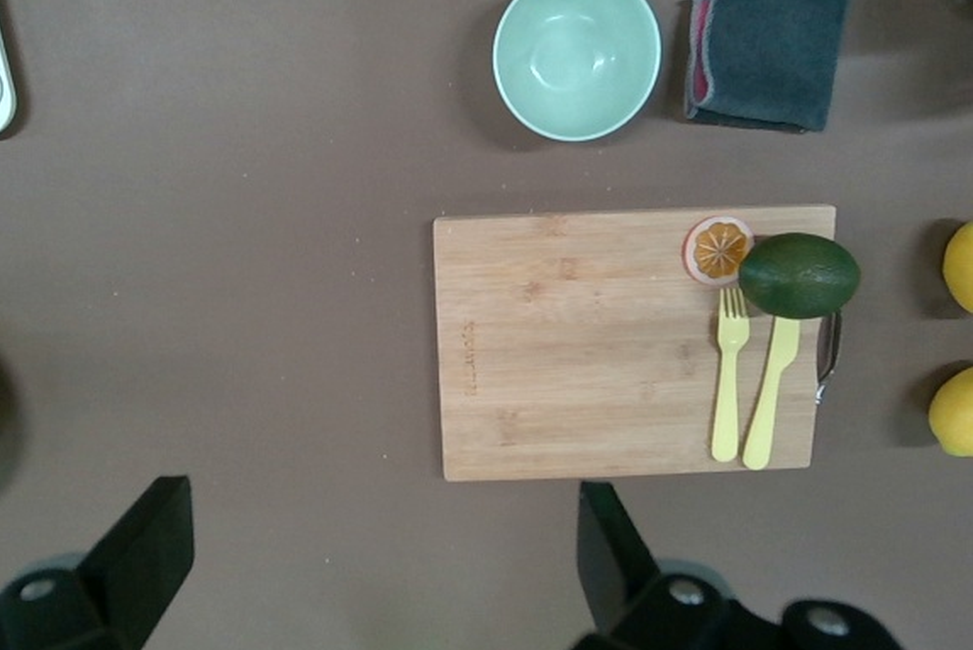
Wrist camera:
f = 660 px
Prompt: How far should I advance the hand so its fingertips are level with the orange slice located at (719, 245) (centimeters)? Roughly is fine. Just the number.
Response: 37

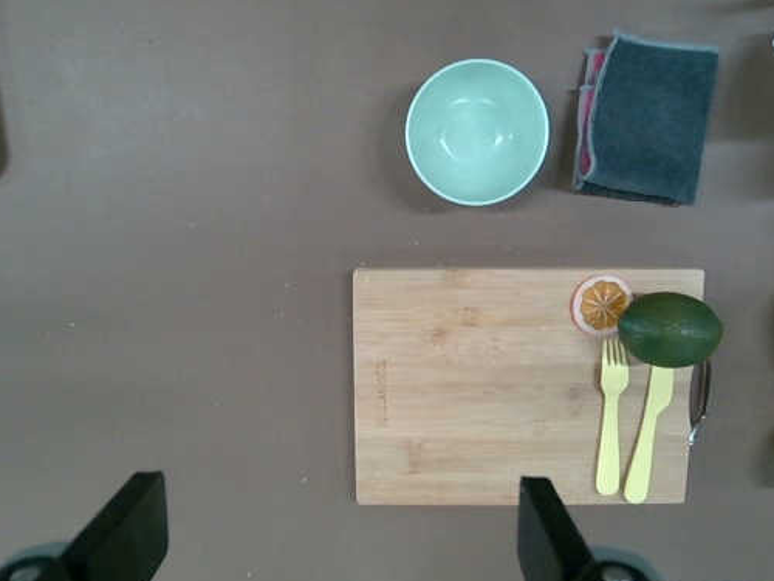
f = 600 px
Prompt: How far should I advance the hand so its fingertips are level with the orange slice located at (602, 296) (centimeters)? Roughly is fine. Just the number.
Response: 39

